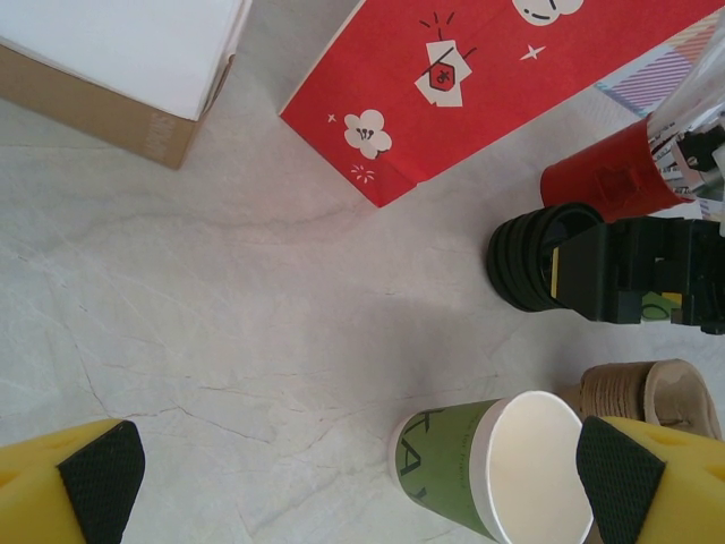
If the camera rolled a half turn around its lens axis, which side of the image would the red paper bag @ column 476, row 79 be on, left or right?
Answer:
Left
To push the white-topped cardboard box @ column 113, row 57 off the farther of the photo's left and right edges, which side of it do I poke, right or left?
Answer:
Left
